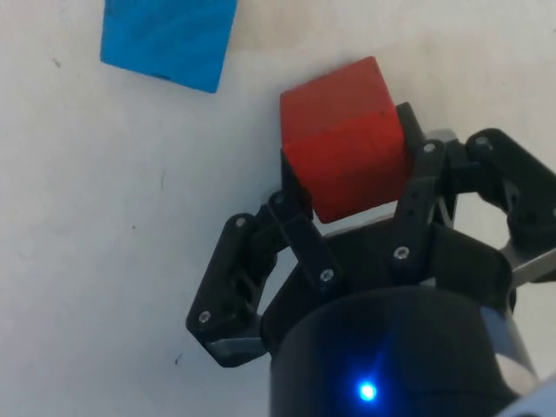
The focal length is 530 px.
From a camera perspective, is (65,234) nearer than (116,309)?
Yes

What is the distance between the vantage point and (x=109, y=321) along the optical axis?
39.4cm

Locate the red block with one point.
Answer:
[346,162]

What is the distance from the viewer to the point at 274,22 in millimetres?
257

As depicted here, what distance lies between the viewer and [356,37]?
262 mm

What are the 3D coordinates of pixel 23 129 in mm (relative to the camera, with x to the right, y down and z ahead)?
(-140, -49, 292)

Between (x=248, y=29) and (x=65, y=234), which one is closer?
(x=248, y=29)

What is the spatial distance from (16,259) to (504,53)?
0.319 metres

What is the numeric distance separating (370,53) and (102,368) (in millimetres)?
323

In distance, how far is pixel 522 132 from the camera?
298 mm

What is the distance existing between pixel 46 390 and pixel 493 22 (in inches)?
16.87

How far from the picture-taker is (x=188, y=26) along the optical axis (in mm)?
208

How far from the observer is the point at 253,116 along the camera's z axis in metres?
0.289

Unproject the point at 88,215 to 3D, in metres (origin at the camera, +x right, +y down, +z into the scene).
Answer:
(-0.119, -0.002, 0.331)

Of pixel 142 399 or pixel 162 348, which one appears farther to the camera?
pixel 142 399

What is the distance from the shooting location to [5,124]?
290mm

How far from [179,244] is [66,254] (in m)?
0.075

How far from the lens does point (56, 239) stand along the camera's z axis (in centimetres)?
34.3
